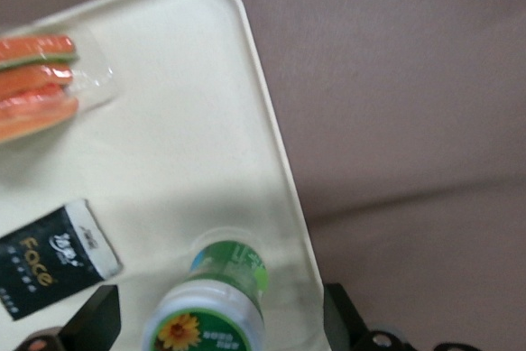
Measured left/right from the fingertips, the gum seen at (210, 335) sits 0.5 cm to the left.
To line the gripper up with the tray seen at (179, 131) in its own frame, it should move 3.4 cm to the left and 6.8 cm up.
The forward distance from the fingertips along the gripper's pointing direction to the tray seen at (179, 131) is 7.8 cm.
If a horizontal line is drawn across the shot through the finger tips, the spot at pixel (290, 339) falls below it.
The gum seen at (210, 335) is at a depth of 14.1 cm.
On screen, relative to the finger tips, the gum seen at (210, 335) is lower.
